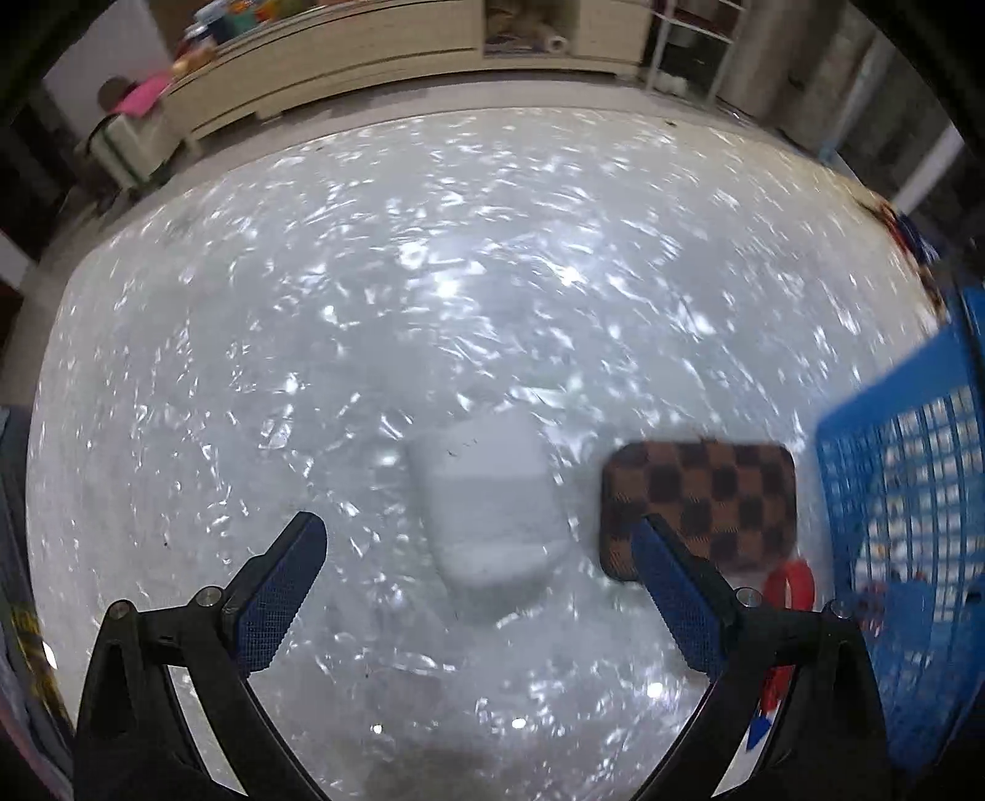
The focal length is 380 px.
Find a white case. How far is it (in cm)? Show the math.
Position in the image: (487, 509)
Edge pixels: (429, 532), (558, 494)
Apparent size = √((558 − 429)² + (532 − 494)²) = 134 px
True size ≈ 5.1 cm
Depth = focal length × true size / apparent size = 380 × 5.1 / 134 = 14.5 cm
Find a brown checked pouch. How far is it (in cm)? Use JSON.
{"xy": [708, 493], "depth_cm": 14.1}
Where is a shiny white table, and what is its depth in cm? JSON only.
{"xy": [345, 321], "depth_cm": 18.7}
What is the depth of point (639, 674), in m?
0.136
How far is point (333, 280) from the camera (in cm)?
19.5
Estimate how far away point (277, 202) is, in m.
0.218
